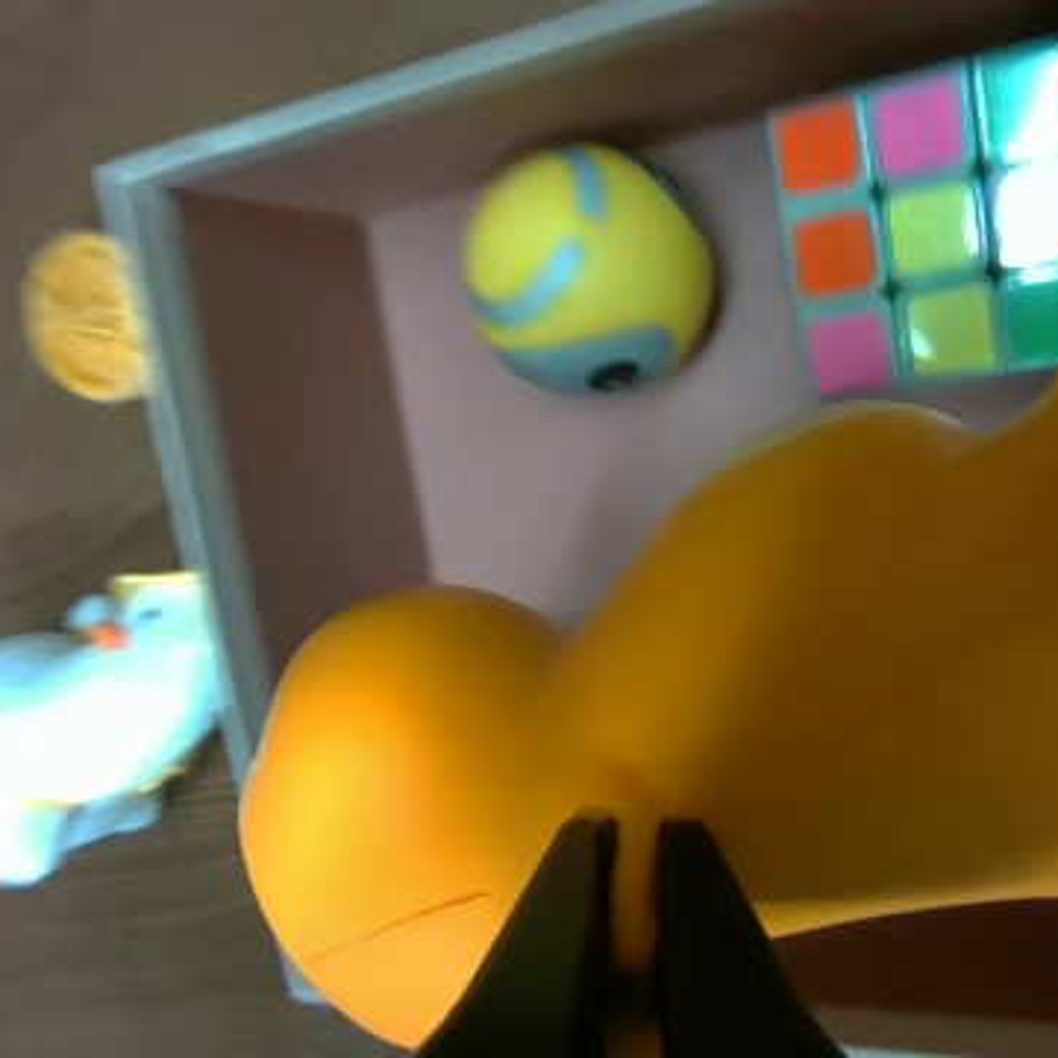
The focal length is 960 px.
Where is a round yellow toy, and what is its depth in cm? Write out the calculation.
Location: (589, 268)
Endpoints: (465, 268), (712, 268)
Apparent size = 712 - 465 = 247 px
Actual size ≈ 5.7 cm
Depth = focal length · actual size / apparent size = 960 · 5.7 / 247 = 22.2 cm
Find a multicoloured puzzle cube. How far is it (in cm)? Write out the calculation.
Location: (936, 177)
Endpoints: (921, 71), (960, 374)
Apparent size = √((960 - 921)² + (374 - 71)²) = 305 px
Actual size ≈ 5.6 cm
Depth = focal length · actual size / apparent size = 960 · 5.6 / 305 = 17.6 cm
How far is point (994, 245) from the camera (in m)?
0.177
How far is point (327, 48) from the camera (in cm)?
28.3
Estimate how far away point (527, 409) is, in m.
0.280
